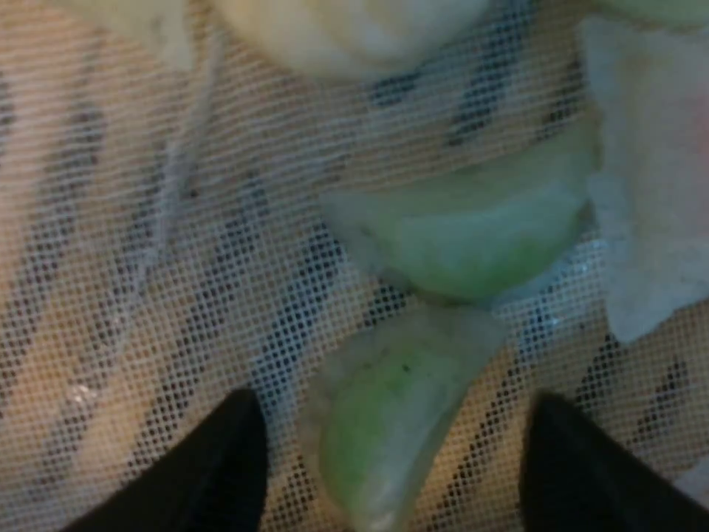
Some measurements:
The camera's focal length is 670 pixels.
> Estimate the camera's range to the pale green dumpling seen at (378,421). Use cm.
10.5 cm.
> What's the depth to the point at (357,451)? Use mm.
106 mm.
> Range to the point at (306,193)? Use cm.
10.5 cm.
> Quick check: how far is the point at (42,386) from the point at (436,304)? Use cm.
6.4 cm.
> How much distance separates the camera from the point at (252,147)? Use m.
0.104 m.
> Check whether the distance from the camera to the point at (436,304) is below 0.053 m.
No.
